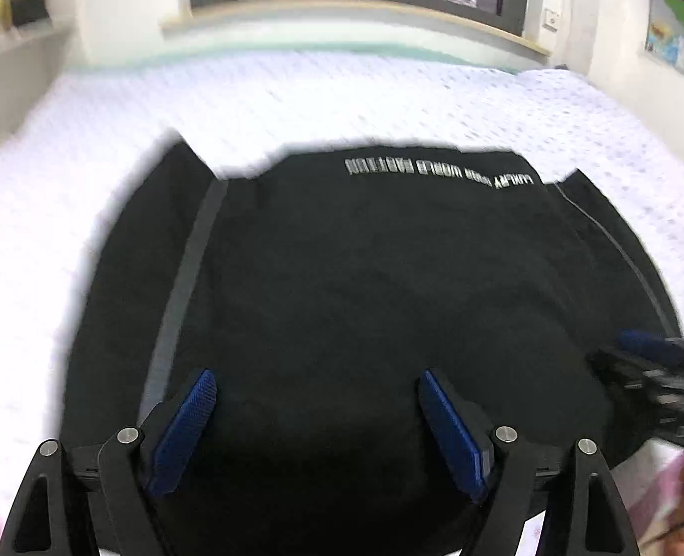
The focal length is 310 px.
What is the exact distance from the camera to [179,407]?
8.3cm

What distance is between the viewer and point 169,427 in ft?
0.24

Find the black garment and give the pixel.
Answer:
(376, 295)

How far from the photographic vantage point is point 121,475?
1.97 inches

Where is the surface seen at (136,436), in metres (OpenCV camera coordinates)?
(-0.058, 0.045, 0.065)

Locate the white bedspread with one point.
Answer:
(26, 244)

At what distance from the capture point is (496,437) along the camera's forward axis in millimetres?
74

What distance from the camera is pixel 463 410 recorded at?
88 mm

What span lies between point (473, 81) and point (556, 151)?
14.94 inches

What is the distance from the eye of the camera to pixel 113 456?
0.06 m

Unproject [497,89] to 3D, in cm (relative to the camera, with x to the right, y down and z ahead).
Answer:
(52.1, -61.6, 77.8)

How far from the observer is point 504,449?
69 mm

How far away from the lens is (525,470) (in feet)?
0.19
